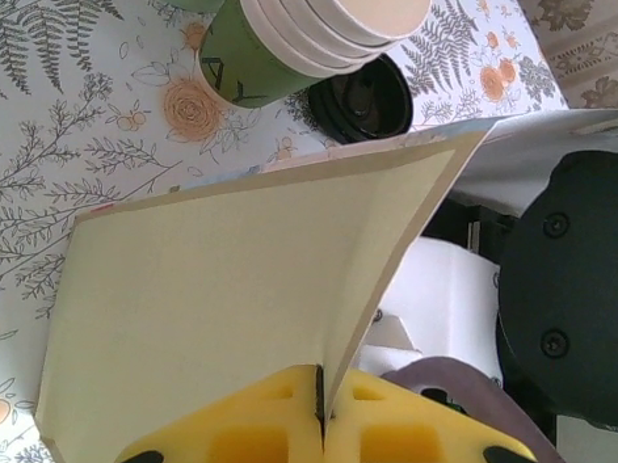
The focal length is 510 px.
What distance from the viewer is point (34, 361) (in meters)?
0.28

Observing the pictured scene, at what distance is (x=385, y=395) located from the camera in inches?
3.13

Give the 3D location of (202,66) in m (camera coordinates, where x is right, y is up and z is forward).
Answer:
(-0.072, 0.112, 0.341)

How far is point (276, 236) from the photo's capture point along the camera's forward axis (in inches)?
5.12

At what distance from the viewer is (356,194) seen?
112 millimetres

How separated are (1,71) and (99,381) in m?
0.19

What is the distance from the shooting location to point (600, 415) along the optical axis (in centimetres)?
10.8

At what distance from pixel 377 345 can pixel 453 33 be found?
1.511 ft

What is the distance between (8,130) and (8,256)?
0.234 feet

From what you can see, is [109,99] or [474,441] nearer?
[474,441]

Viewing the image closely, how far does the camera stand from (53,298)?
289 millimetres

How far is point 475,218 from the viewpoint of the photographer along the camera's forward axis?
22.6 centimetres

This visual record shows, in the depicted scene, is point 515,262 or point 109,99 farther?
point 109,99

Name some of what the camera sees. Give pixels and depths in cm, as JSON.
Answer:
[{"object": "round black lid", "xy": [365, 100], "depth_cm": 42.1}]

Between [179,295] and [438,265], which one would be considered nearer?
[179,295]

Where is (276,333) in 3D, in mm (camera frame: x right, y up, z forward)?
(-8, -24, 122)

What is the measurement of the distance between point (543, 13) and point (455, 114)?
292 mm

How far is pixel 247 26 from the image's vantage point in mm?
278
